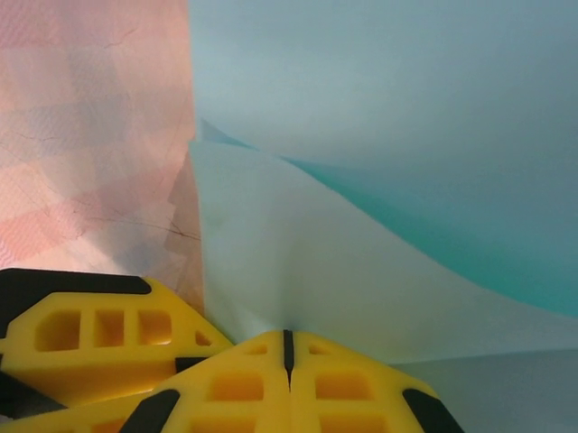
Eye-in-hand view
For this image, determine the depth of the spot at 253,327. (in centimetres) It's 10.2 cm away.
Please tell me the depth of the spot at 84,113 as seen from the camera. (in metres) Roughly 0.114 m.
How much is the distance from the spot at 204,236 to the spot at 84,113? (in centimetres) 5.9 cm
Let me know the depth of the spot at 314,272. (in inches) Approximately 3.1 in.
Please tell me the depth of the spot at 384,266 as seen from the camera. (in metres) About 0.067 m from the camera.
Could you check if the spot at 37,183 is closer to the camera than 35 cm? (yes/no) Yes
